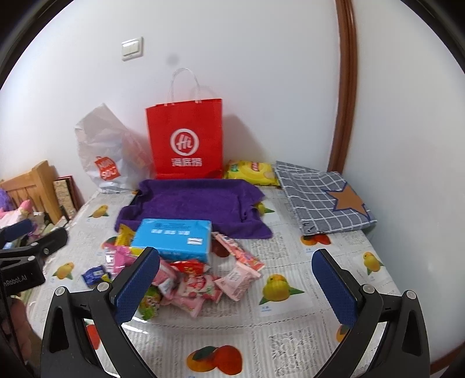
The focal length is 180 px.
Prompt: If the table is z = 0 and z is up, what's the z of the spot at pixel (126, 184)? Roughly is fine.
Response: 3 cm

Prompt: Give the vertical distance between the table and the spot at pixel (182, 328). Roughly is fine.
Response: 0 cm

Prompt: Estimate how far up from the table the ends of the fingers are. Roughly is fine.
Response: 20 cm

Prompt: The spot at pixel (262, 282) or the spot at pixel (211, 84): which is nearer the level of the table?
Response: The spot at pixel (262, 282)

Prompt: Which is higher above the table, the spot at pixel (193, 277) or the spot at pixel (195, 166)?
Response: The spot at pixel (195, 166)

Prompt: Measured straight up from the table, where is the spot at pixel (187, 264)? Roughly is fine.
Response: 5 cm

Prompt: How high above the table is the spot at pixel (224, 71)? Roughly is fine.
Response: 37 cm

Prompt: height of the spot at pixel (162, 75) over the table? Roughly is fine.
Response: 38 cm

